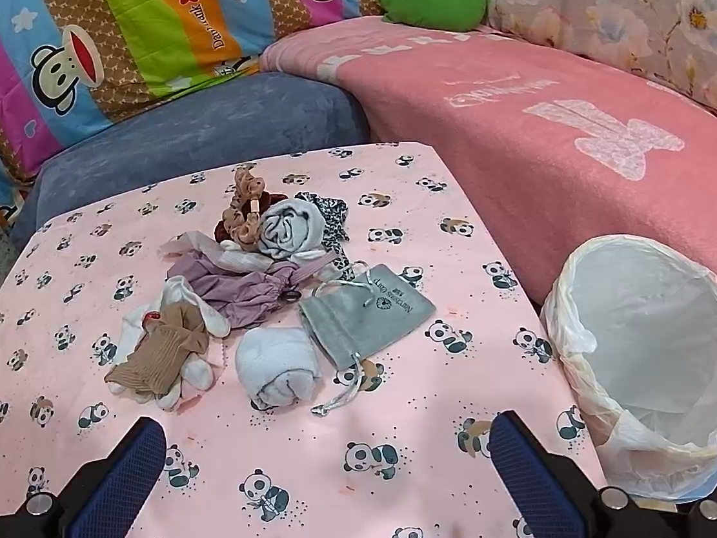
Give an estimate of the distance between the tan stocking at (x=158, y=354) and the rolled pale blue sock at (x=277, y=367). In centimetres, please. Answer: 9.7 cm
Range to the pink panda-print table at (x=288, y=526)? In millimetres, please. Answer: 216 mm
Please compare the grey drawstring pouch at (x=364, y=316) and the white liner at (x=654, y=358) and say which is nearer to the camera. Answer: the grey drawstring pouch
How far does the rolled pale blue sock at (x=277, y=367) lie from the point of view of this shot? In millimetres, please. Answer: 253 mm
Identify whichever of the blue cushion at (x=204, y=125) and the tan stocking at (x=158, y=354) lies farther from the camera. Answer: the blue cushion
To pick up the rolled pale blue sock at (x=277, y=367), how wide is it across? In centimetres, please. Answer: 5.7 cm
